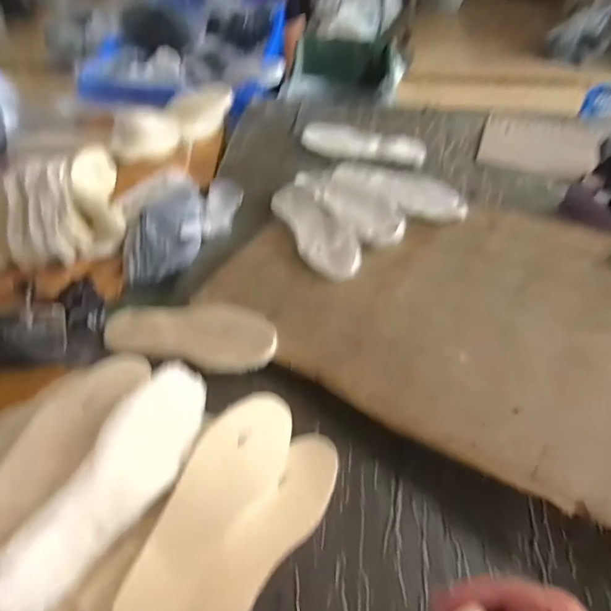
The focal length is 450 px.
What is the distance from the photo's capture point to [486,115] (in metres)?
1.104

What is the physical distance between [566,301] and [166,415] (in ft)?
1.865

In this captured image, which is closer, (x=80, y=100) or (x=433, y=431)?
(x=433, y=431)

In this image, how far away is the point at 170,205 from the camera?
79.9 centimetres

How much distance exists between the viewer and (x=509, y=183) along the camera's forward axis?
958 millimetres

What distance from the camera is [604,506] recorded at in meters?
0.480

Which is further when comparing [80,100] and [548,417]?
[80,100]

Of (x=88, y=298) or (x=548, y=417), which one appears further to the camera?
(x=88, y=298)

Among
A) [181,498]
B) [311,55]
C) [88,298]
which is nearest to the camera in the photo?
[181,498]

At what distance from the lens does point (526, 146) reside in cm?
106.6

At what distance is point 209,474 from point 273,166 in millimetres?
686

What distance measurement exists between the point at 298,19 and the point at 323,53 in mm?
388

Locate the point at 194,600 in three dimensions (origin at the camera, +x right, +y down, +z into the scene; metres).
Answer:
(-0.117, 0.310, 0.477)

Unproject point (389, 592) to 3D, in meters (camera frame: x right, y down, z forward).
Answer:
(0.096, 0.325, 0.514)

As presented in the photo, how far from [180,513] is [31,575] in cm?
14.1

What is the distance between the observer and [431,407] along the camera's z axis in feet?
1.894

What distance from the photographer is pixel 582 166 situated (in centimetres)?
95.3

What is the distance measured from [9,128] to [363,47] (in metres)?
1.130

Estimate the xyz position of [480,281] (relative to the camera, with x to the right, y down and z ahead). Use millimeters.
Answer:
(273, -37, 710)

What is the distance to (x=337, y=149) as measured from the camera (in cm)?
99.8

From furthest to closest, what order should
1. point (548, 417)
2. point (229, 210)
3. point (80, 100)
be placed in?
point (80, 100) → point (229, 210) → point (548, 417)

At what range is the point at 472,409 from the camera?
0.565 metres

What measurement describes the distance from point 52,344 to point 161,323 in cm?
15.5
